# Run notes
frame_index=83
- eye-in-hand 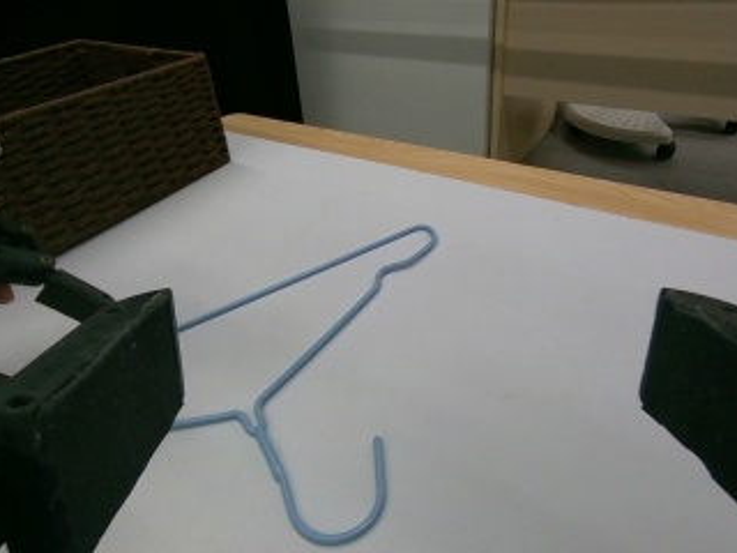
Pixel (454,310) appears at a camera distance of 33.9 cm.
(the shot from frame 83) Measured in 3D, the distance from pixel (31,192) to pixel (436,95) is 132.5 cm.
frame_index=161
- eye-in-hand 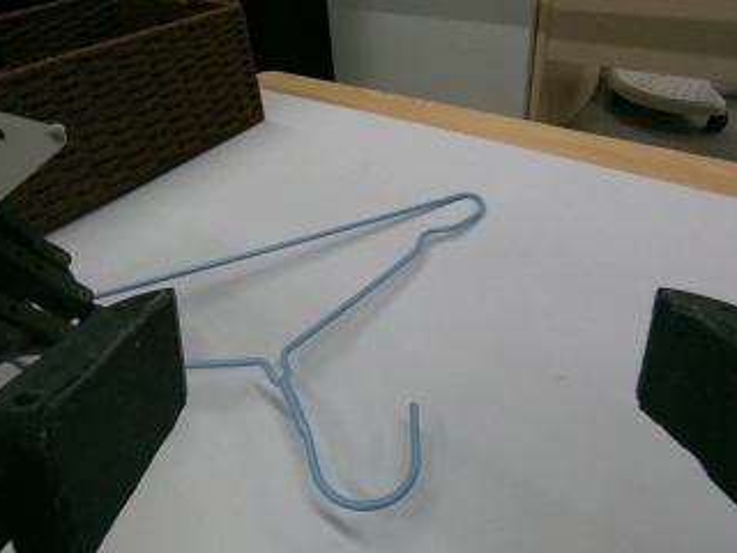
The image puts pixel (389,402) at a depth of 25.8 cm.
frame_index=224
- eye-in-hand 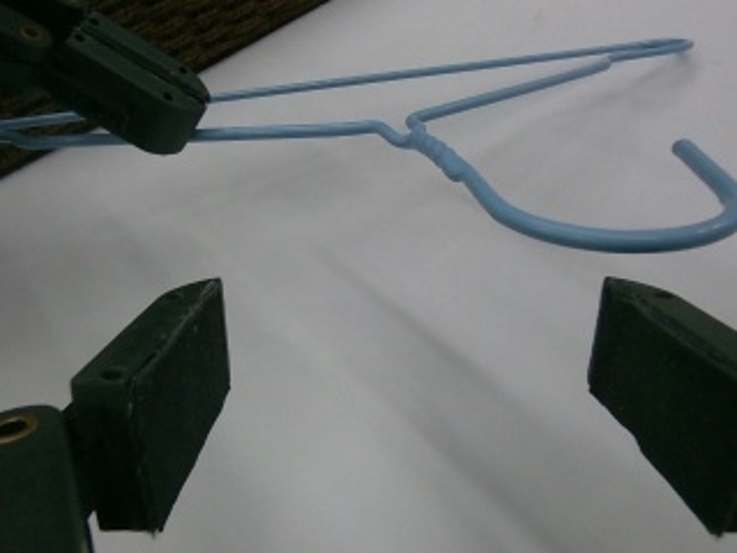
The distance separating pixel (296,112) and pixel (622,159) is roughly 18.4 cm.
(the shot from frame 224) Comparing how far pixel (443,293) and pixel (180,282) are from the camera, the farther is pixel (180,282).
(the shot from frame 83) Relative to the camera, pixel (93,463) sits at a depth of 6.4 cm.
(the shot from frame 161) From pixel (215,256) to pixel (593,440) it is 27.2 cm.
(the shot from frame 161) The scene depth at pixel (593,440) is 23.0 cm.
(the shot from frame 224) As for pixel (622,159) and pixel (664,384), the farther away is pixel (622,159).
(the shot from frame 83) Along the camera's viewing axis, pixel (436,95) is 154.2 cm out.
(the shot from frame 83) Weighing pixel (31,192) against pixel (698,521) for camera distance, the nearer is pixel (698,521).
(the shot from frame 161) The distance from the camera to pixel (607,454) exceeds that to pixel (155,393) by 14.5 cm.
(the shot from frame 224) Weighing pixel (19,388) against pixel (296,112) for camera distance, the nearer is pixel (19,388).
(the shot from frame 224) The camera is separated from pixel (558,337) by 17.5 cm.
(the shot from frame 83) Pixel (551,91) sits 137.8 cm from the camera.
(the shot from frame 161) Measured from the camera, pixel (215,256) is 36.9 cm away.
